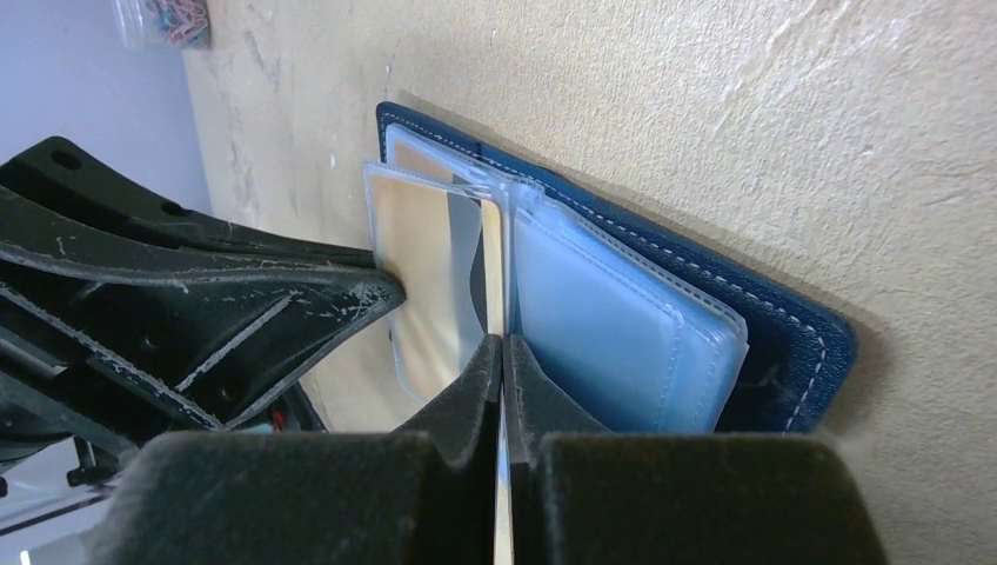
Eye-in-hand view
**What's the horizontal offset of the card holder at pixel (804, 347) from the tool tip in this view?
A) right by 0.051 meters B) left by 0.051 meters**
A)

